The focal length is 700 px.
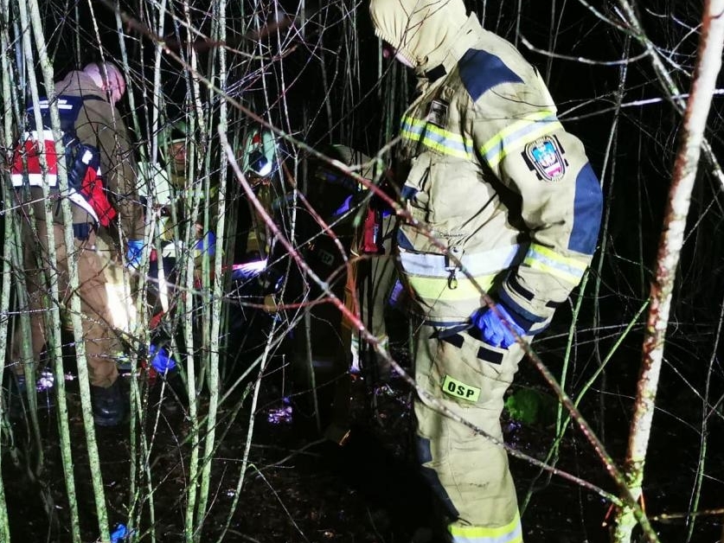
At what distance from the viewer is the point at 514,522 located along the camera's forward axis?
2.88m

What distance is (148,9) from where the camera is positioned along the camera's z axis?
239 centimetres

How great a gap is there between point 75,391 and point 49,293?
303 centimetres

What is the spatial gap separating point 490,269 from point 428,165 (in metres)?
0.45

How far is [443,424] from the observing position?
273 cm

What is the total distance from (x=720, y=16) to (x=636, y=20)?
209 millimetres

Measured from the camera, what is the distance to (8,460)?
384cm

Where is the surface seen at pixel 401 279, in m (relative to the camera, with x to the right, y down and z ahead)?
(0.16, 0.03, 2.85)

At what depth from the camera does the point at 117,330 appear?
209cm

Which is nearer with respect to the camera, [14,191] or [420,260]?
[14,191]

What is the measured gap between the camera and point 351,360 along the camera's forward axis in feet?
13.8

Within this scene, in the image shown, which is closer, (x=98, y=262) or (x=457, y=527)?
(x=457, y=527)

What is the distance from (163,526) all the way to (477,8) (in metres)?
4.11

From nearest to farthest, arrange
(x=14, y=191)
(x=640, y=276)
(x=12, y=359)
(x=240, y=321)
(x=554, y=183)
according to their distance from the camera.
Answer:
(x=14, y=191), (x=554, y=183), (x=12, y=359), (x=240, y=321), (x=640, y=276)

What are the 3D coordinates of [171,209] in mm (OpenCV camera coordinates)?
(-638, -208, 2301)

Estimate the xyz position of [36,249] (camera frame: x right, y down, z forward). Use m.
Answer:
(-1.17, -0.08, 2.43)

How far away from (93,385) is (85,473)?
2.71 ft

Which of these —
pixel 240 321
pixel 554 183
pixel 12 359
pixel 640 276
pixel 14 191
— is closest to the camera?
pixel 14 191

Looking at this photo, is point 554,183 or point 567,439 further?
point 567,439

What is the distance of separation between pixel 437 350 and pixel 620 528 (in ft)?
4.92

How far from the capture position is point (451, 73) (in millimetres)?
2649

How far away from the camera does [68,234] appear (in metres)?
2.07

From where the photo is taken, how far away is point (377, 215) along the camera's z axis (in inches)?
137
